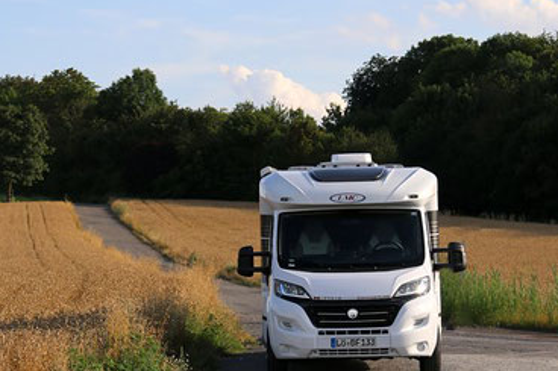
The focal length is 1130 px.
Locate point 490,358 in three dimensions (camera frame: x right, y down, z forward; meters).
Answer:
(3.47, 2.83, 18.51)

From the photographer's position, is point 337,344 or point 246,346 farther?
point 246,346

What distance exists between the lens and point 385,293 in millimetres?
14943

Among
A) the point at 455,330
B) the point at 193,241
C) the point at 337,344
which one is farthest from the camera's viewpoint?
the point at 193,241

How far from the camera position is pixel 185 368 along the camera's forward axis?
15.0 metres

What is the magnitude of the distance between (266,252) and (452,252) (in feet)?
9.20

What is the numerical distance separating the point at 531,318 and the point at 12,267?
19.5m

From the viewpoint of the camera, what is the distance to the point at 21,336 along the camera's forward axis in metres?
12.5

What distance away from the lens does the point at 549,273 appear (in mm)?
37800

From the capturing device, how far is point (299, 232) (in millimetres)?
15878

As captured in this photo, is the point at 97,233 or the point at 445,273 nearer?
the point at 445,273

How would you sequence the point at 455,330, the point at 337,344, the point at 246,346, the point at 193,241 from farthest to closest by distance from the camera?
1. the point at 193,241
2. the point at 455,330
3. the point at 246,346
4. the point at 337,344

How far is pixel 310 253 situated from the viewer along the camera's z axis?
51.5ft

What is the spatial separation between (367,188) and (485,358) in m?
4.43

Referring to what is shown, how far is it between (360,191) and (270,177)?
152 cm

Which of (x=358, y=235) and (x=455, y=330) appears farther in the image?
(x=455, y=330)

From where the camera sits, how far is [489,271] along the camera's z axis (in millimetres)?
34983

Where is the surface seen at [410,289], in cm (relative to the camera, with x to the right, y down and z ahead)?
(176, 140, 1514)

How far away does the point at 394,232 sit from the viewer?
15.8 metres

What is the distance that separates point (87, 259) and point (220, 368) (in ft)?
85.5

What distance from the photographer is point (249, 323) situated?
25216 millimetres

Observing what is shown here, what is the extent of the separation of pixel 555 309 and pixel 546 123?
182 feet

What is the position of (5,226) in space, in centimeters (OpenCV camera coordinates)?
(-1735, 259, 7093)
